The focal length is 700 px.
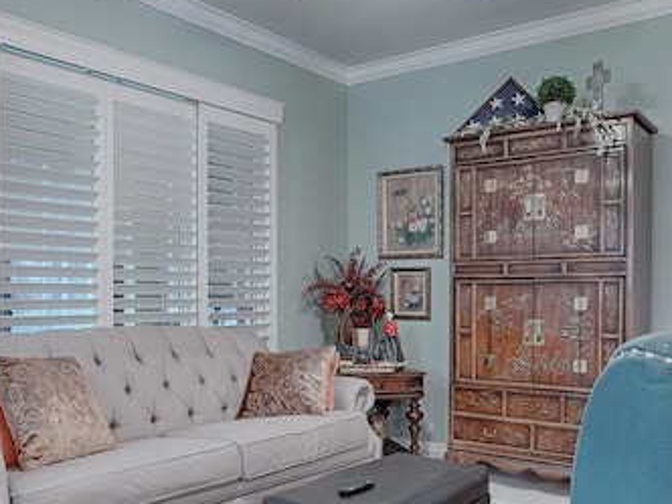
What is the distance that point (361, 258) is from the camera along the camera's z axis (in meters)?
5.33

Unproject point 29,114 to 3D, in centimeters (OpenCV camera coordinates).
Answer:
(-151, -67, 348)

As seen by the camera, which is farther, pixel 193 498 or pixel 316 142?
pixel 316 142

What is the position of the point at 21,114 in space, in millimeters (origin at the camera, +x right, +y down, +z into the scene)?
(-1530, -661, 3440)

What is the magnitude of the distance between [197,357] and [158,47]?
1810mm

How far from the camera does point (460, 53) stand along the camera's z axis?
16.1 ft

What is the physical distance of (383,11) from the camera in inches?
171

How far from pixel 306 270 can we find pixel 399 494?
289 centimetres

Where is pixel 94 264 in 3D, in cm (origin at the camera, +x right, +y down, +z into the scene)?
(-128, 7, 369)

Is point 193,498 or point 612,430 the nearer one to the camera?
point 612,430

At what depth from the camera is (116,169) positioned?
3.85 meters

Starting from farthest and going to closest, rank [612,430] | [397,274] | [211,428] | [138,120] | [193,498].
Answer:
[397,274] > [138,120] > [211,428] > [193,498] > [612,430]

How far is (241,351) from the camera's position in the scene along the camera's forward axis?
12.9ft

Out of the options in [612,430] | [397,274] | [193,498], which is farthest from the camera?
[397,274]

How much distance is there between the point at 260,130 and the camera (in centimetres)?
472

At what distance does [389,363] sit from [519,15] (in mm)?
2348

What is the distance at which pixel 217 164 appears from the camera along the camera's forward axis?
445cm

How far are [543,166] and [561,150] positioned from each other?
0.13m

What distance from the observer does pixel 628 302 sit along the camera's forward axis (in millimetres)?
3692

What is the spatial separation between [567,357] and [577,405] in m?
0.27

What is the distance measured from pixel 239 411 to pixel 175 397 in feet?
1.36

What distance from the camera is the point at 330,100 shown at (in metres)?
5.37

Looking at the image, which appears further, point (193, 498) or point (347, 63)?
point (347, 63)
